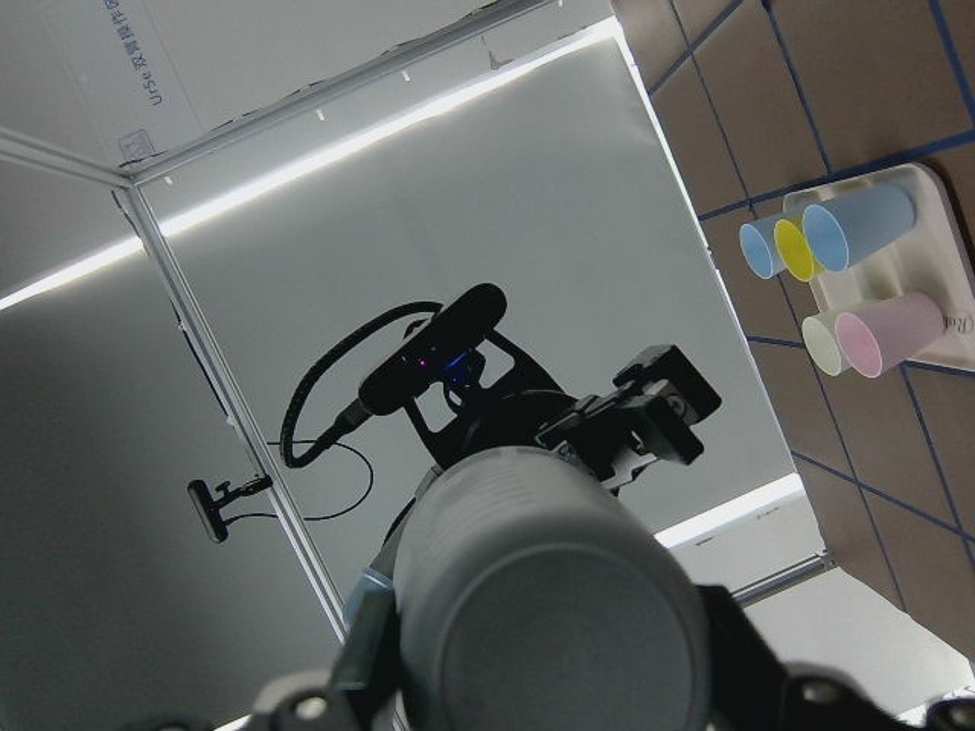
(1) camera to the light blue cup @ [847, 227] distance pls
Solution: 700 millimeters.
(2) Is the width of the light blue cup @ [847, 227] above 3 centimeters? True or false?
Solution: True.
